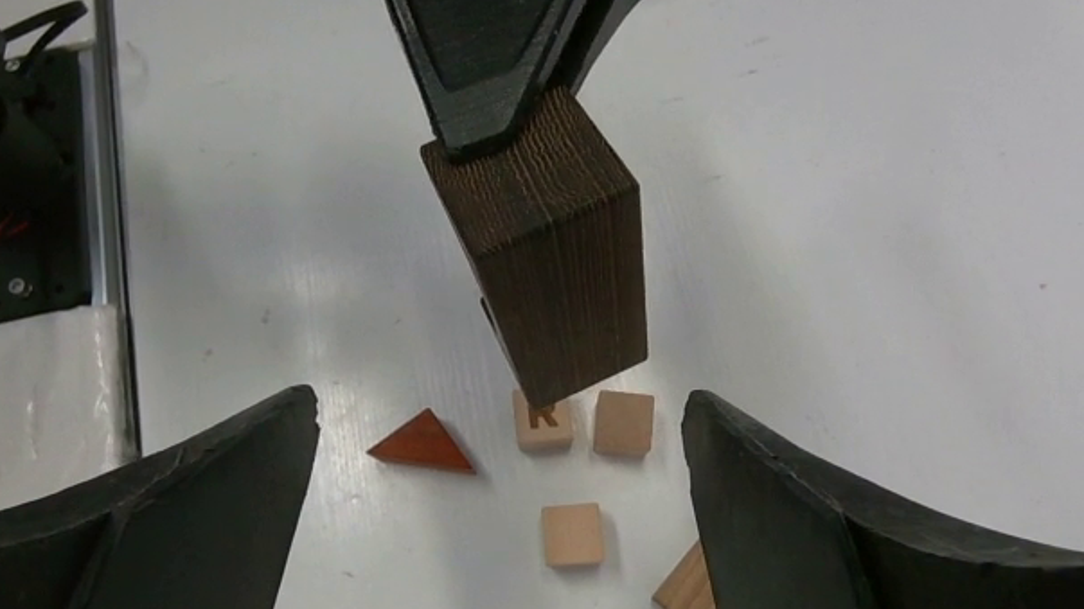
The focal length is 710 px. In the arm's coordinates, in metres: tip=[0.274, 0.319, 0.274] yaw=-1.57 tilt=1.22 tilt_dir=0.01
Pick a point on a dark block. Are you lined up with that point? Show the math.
Dark block: pixel (554, 241)
Going straight down, the gripper lands at: (535, 509)
Gap right in the picture ≈ 0.013 m
Gap up in the picture ≈ 0.017 m
Picture right, in the arm's axes = (cos(yaw), sin(yaw)) = (cos(-1.57), sin(-1.57)) = (0.001, -1.000)
Picture up, in the arm's axes = (-sin(yaw), cos(yaw)) = (1.000, 0.001)
Move = gap right × picture right + gap up × picture up = 0.013 × (0.001, -1.000) + 0.017 × (1.000, 0.001) = (0.017, -0.013) m
New position = tip + move = (0.274, 0.319) + (0.017, -0.013) = (0.291, 0.306) m
Distance to move = √(0.017² + (-0.013)²) = 0.021 m
Lined up (within 0.02 m)? 0.021 ≥ 0.02, so no
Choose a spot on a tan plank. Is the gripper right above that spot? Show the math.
Tan plank: pixel (689, 591)
Going straight down, the gripper lands at: (535, 509)
Gap right in the picture ≈ 0.081 m
Gap up in the picture ≈ -0.043 m
Picture right, in the arm's axes = (cos(yaw), sin(yaw)) = (cos(-1.57), sin(-1.57)) = (0.001, -1.000)
Picture up, in the arm's axes = (-sin(yaw), cos(yaw)) = (1.000, 0.001)
Move = gap right × picture right + gap up × picture up = 0.081 × (0.001, -1.000) + (-0.043) × (1.000, 0.001) = (-0.043, -0.081) m
New position = tip + move = (0.274, 0.319) + (-0.043, -0.081) = (0.231, 0.238) m
Distance to move = √((-0.043)² + (-0.081)²) = 0.092 m
Lined up (within 0.02 m)? 0.092 ≥ 0.02, so no
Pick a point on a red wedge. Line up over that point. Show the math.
Red wedge: pixel (419, 442)
Going straight down, the gripper lands at: (535, 509)
Gap right in the picture ≈ -0.061 m
Gap up in the picture ≈ 0.032 m
Picture right, in the arm's axes = (cos(yaw), sin(yaw)) = (cos(-1.57), sin(-1.57)) = (0.001, -1.000)
Picture up, in the arm's axes = (-sin(yaw), cos(yaw)) = (1.000, 0.001)
Move = gap right × picture right + gap up × picture up = -0.061 × (0.001, -1.000) + 0.032 × (1.000, 0.001) = (0.032, 0.061) m
New position = tip + move = (0.274, 0.319) + (0.032, 0.061) = (0.306, 0.380) m
Distance to move = √(0.032² + 0.061²) = 0.069 m
Lined up before the move (within 0.02 m)? 0.069 ≥ 0.02, so no
